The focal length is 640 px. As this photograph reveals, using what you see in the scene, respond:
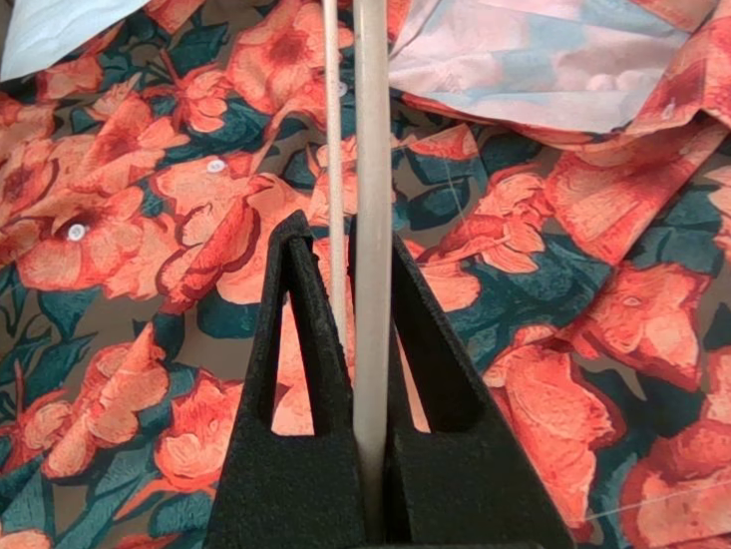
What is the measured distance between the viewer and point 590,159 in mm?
349

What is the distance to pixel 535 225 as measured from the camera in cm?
33.8

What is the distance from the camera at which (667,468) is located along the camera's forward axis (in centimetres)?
26.9

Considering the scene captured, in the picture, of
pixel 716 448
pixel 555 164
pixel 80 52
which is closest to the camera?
pixel 716 448

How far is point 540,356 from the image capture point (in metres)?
0.302

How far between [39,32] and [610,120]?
0.555 metres

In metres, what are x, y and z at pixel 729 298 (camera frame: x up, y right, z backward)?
(-0.010, 0.156, -0.298)

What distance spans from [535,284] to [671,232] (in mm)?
66

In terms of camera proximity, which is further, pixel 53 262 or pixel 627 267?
pixel 53 262

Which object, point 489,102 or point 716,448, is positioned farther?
point 489,102

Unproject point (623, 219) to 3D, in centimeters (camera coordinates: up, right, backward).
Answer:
(2.7, 12.1, -32.1)

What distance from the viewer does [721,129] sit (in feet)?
1.088

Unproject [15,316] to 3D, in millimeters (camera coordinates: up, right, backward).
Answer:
(-29, -235, -409)

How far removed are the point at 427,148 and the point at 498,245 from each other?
0.291 feet

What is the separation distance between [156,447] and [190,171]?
0.190m

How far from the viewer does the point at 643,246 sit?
1.051 ft

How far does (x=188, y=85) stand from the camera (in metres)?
0.489

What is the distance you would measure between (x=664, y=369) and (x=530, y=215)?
0.319 feet

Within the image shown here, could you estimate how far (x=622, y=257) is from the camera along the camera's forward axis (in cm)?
32.0

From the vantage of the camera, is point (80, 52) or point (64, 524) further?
point (80, 52)

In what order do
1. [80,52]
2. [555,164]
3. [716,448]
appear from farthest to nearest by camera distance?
[80,52] > [555,164] > [716,448]

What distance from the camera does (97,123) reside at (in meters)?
0.497

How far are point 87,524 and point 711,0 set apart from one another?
43.5cm
